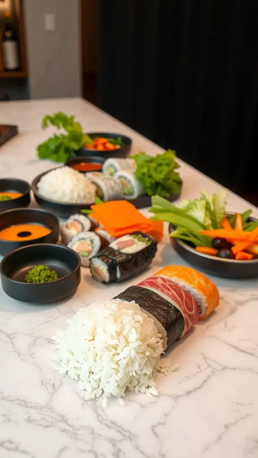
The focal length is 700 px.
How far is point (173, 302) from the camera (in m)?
0.877
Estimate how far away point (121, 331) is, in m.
0.814
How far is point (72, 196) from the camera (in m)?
1.149
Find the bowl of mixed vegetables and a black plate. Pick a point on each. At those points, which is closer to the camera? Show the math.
Bowl of mixed vegetables: at (105, 145), depth ≈ 144.4 cm
Black plate: at (76, 207), depth ≈ 113.3 cm
Compare the depths: 113.3 < 144.4
Closer: black plate
